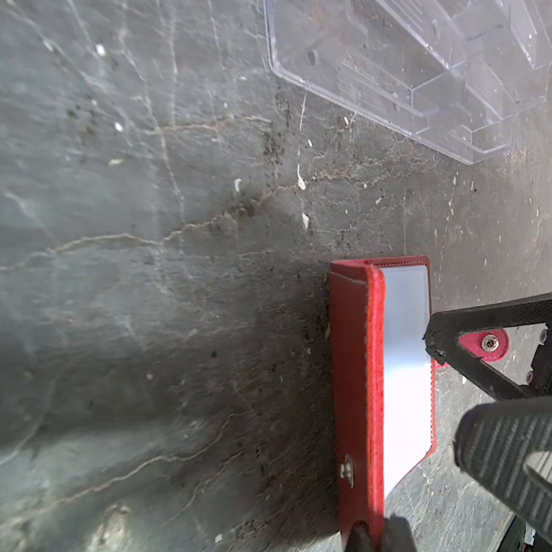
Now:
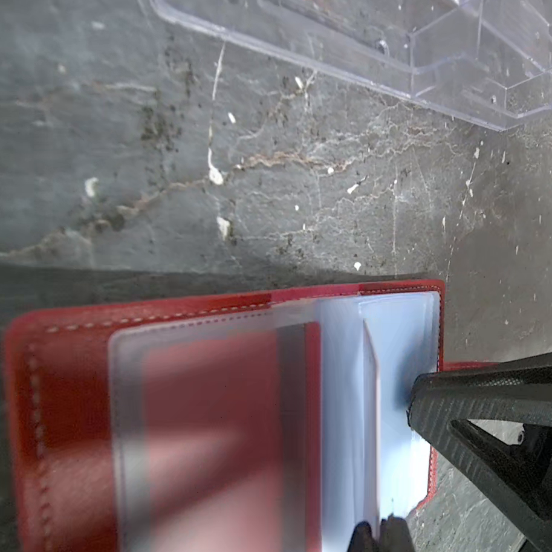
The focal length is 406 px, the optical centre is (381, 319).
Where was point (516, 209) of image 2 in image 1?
[483, 228]
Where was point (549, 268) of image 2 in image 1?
[508, 281]
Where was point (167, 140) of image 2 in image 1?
[276, 156]
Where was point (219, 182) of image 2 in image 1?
[303, 188]
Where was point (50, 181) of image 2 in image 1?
[218, 179]
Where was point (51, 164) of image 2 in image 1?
[218, 167]
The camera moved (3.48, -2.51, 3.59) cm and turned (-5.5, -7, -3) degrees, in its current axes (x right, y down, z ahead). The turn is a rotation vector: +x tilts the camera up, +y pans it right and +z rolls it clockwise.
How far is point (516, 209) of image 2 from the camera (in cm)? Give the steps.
In image 1: (483, 228)
Lens distortion: small, but non-square pixels can throw off triangulation
Estimated depth ≈ 27.4 cm
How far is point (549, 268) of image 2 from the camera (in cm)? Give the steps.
In image 1: (508, 281)
Lens distortion: small
Corrected for the turn = (508, 281) rotated by (5.5, 7, 3) degrees = (570, 247)
Shift in x = 570 − 549 = 21 px
Pixels from centre = 570 − 381 = 189 px
Depth = (focal length × move right − pixels from centre × move ahead) ÷ shift = (406 × 3.48 − 189 × 3.59) ÷ 21 = (1412.88 − 678.51) ÷ 21 = 734.37 ÷ 21 = 35.0 cm
